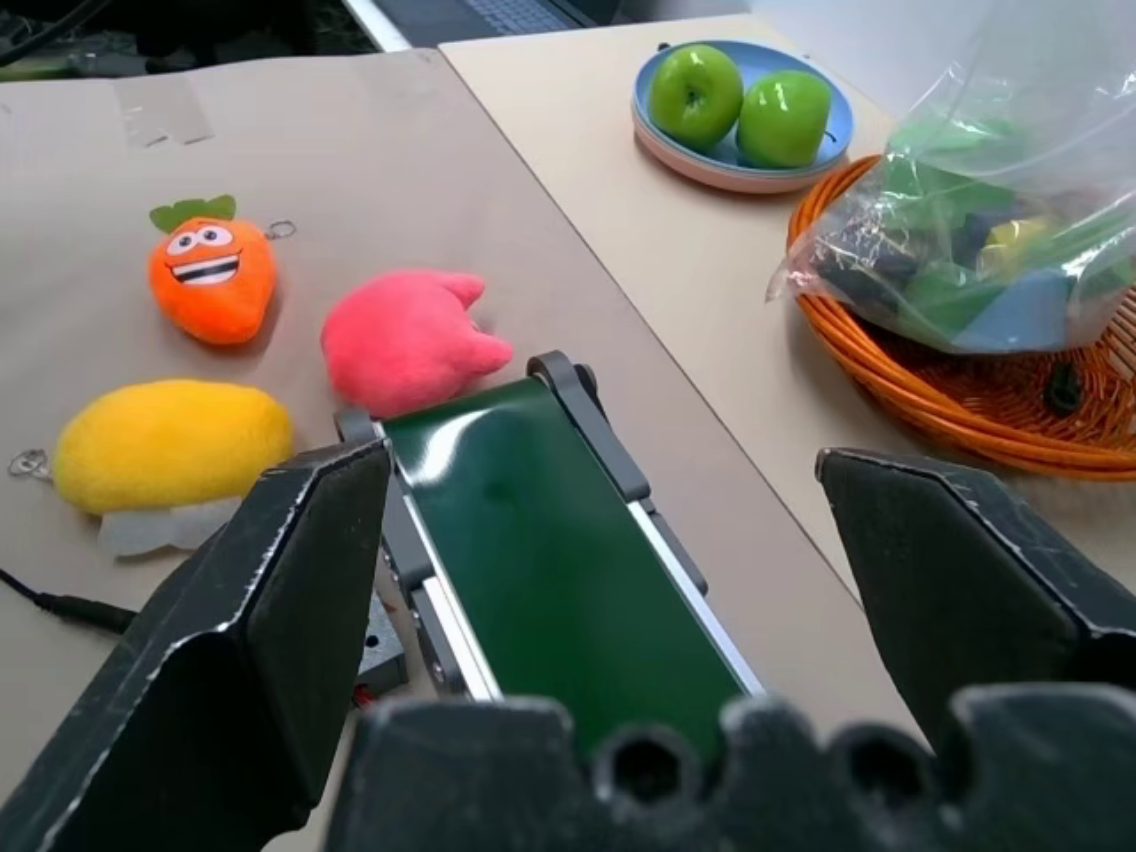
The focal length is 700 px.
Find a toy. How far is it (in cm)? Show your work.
Location: (403, 347)
Endpoints: (329, 373), (466, 315)
Apparent size = √((466 - 329)² + (373 - 315)²) = 149 px
Real size ≈ 7.8 cm
Depth = focal length · real size / apparent size = 700 · 7.8 / 149 = 36.6 cm
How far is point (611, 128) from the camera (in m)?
0.599
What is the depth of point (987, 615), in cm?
6.7
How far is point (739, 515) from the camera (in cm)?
36.9
